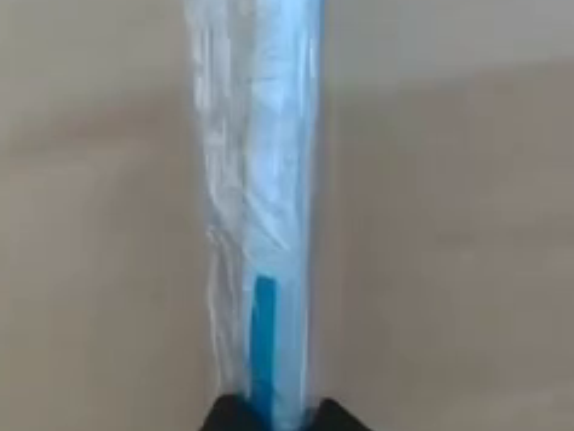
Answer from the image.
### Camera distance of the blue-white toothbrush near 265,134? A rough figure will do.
about 12 cm

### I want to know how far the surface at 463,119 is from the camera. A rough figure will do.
about 12 cm

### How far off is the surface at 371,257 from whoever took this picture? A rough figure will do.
about 12 cm

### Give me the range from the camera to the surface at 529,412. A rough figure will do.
about 12 cm

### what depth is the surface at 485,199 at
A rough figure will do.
about 12 cm

